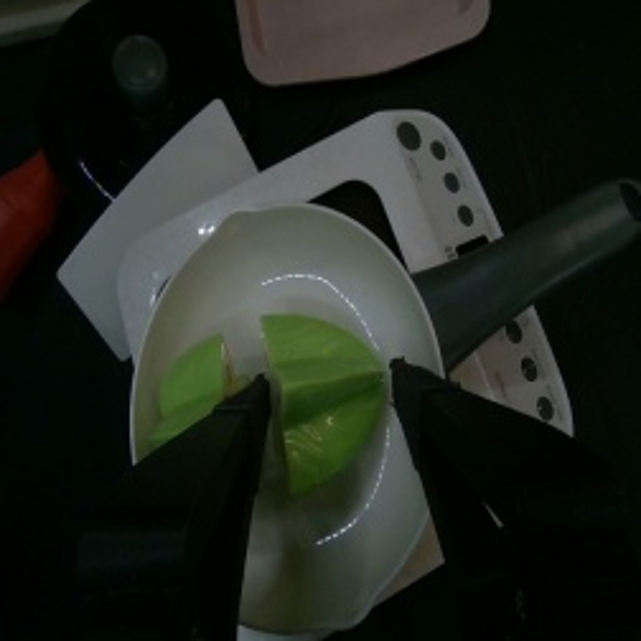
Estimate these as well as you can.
Along the camera's viewing axis, pixel (90, 555) is 6.9 cm out.
Along the camera's viewing axis, pixel (158, 543) is 6.9 cm out.
Along the camera's viewing axis, pixel (176, 563) is 6.9 cm out.
Along the camera's viewing axis, pixel (535, 515) is 7.1 cm out.
Along the camera's viewing axis, pixel (471, 583) is 10.0 cm out.
Along the camera's viewing axis, pixel (581, 489) is 7.2 cm out.
The scene depth at pixel (123, 568) is 6.9 cm.
